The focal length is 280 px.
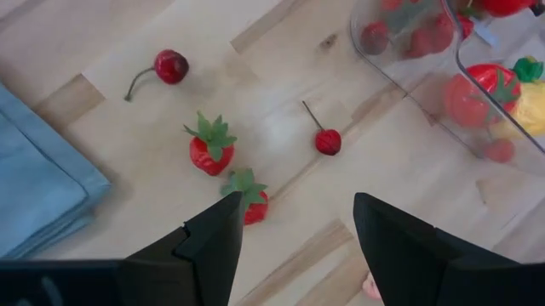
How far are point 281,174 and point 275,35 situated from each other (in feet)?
0.37

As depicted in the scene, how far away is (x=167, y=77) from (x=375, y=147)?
18.8 centimetres

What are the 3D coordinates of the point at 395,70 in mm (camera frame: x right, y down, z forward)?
(110, -78, 250)

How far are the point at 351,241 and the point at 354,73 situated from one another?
0.16 metres

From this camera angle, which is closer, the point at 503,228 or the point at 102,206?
the point at 102,206

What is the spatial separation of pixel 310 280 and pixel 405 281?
210 mm

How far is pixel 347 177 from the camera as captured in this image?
25.5 cm

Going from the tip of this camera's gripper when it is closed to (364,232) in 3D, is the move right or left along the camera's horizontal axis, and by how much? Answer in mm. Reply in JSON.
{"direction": "right", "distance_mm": 21}

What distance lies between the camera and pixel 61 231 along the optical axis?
192 millimetres

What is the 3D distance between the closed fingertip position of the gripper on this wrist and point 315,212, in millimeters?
150

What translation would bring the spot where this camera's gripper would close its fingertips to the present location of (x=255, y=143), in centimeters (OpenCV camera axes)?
(-2.6, -2.9, 11.8)

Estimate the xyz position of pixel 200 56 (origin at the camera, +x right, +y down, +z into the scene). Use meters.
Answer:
(-0.055, -0.074, 0.205)

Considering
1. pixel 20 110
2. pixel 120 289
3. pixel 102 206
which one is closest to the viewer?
pixel 120 289

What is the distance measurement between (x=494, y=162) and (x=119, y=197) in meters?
0.37

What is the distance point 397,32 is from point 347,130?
0.303 ft

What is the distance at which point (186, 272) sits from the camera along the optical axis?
2.13 inches

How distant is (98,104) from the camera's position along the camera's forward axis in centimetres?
19.3

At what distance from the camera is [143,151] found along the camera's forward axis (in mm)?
206

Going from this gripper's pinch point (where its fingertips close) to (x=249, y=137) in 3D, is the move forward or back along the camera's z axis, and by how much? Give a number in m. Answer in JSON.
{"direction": "forward", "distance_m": 0.116}

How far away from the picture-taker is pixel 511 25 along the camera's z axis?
275 millimetres

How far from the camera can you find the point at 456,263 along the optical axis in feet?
0.19

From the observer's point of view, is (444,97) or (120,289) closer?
(120,289)

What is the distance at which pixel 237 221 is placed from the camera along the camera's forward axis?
9.0 cm

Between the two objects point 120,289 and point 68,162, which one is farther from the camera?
point 68,162

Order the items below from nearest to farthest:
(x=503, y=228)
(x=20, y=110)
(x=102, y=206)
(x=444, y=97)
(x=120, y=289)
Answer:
(x=120, y=289), (x=20, y=110), (x=102, y=206), (x=444, y=97), (x=503, y=228)

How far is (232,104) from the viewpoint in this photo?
217 millimetres

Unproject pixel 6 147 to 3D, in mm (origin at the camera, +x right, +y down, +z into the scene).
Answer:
(-171, -5, 174)
